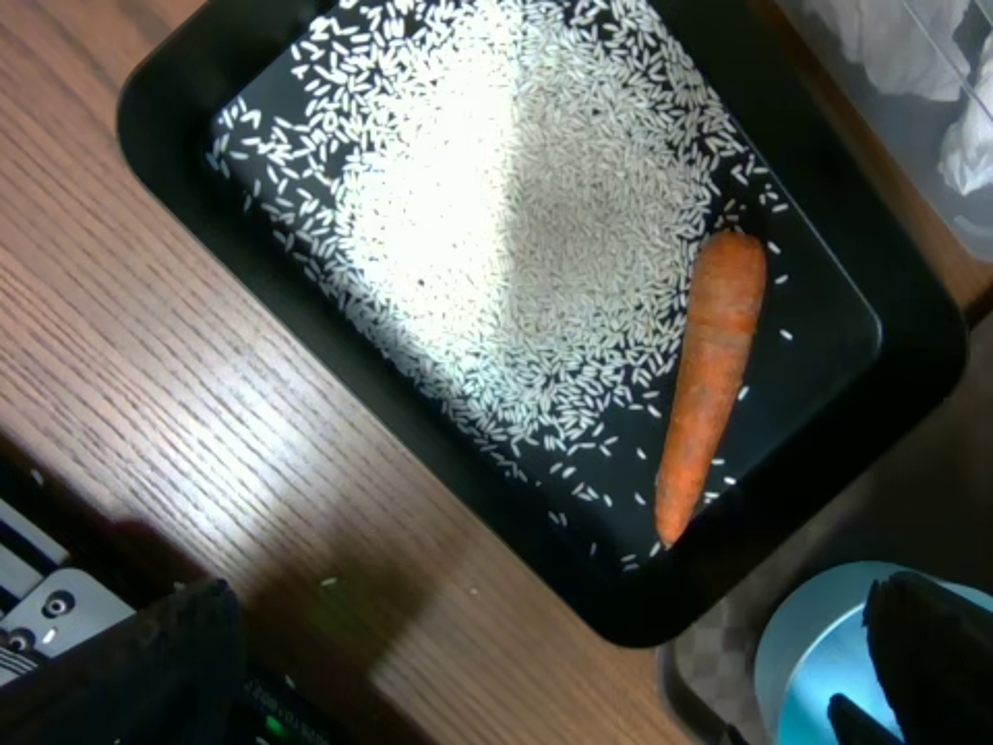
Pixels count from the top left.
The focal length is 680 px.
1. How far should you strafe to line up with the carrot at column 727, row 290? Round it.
The off-center distance of the carrot at column 727, row 290 from the gripper centerline is 0.07m to the right.
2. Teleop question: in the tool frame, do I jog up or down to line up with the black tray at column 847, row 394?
To aim directly at the black tray at column 847, row 394, the end effector must shift, in its own frame, down.
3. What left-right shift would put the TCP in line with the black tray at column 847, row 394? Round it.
The sideways correction needed to align the end effector with the black tray at column 847, row 394 is 0.13m to the right.
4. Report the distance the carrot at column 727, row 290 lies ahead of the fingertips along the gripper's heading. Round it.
To be level with the carrot at column 727, row 290, the gripper must still advance 0.17m.
